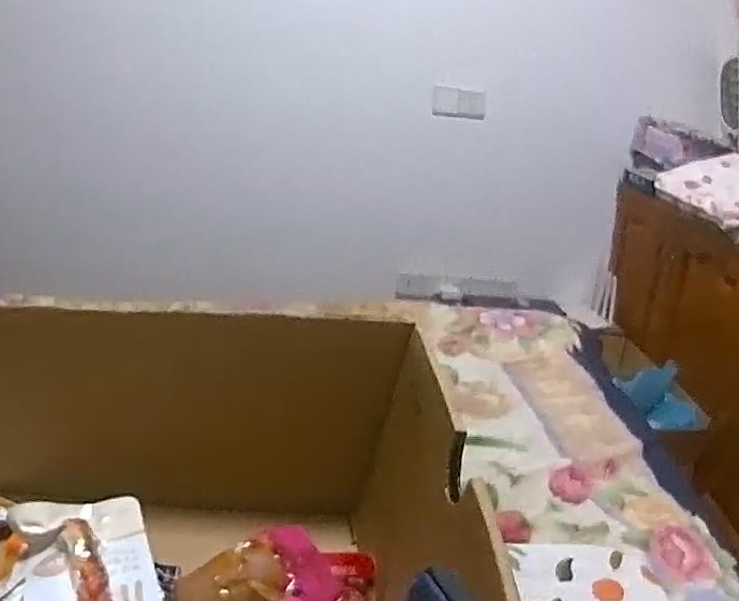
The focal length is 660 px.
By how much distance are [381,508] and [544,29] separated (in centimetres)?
197.1

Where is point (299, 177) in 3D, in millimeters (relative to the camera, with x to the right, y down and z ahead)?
(-204, -380, 2023)

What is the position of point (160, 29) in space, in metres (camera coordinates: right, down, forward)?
(-0.571, -0.828, 1.798)

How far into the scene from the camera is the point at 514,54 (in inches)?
77.26

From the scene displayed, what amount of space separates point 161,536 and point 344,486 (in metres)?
0.108

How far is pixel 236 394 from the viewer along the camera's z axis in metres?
0.345

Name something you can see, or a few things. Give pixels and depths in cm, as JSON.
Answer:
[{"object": "pink wrapper", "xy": [305, 563], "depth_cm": 28.4}, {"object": "brown snack", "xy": [230, 592], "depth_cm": 26.6}]

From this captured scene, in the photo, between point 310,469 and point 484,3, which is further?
point 484,3

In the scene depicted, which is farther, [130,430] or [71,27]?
[71,27]

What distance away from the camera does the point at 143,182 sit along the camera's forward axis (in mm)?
1956

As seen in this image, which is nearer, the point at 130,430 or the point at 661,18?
the point at 130,430

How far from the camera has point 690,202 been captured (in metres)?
1.609

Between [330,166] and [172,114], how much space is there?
1.666 feet

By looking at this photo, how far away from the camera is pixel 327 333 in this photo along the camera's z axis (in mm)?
339

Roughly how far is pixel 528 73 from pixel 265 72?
82.0 centimetres

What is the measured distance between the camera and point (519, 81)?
1995mm

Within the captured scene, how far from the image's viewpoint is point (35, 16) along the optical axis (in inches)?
67.47

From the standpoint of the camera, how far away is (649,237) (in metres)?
1.940
